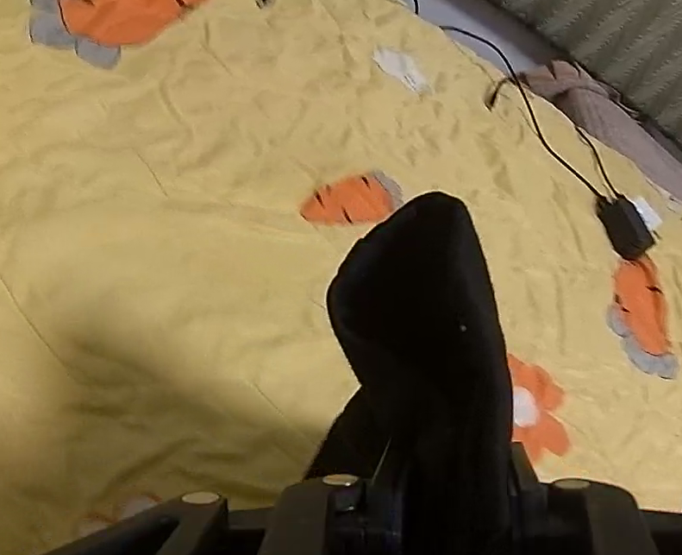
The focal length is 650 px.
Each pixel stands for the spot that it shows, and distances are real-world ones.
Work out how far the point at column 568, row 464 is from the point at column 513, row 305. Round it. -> 14 centimetres
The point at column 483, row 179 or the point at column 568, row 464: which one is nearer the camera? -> the point at column 568, row 464
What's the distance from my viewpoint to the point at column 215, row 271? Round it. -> 38 centimetres
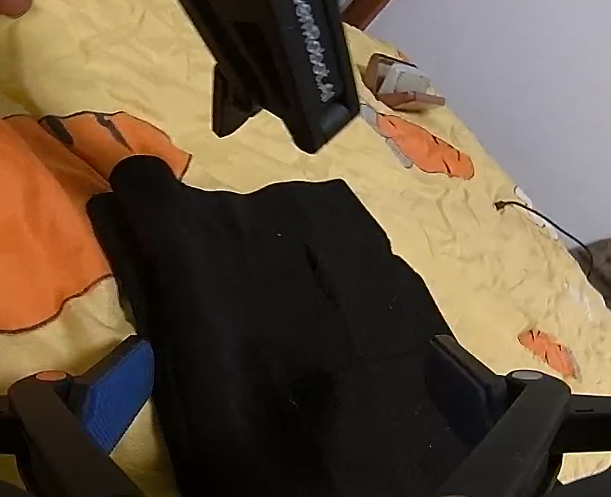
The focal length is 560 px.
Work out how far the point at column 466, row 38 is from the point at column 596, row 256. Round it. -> 58 centimetres
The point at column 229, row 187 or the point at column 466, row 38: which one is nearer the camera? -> the point at column 229, row 187
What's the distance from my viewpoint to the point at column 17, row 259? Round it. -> 16 centimetres
